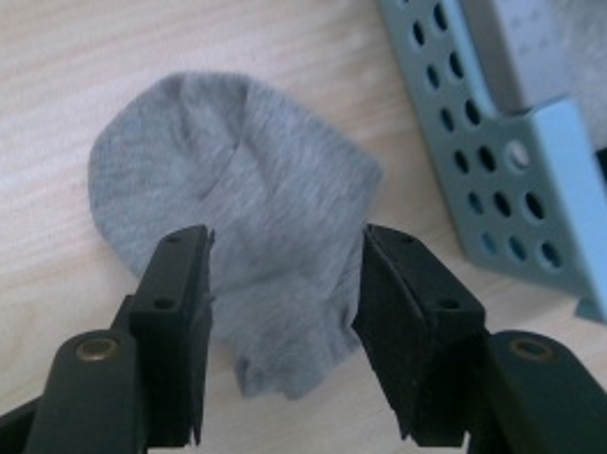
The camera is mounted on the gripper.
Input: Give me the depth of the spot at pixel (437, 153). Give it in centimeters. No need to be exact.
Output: approximately 19 cm
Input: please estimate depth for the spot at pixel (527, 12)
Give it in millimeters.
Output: approximately 112 mm
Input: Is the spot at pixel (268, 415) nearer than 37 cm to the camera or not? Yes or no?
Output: yes
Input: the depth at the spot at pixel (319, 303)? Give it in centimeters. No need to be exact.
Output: approximately 18 cm
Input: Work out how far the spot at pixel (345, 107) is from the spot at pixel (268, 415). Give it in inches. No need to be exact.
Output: approximately 5 in
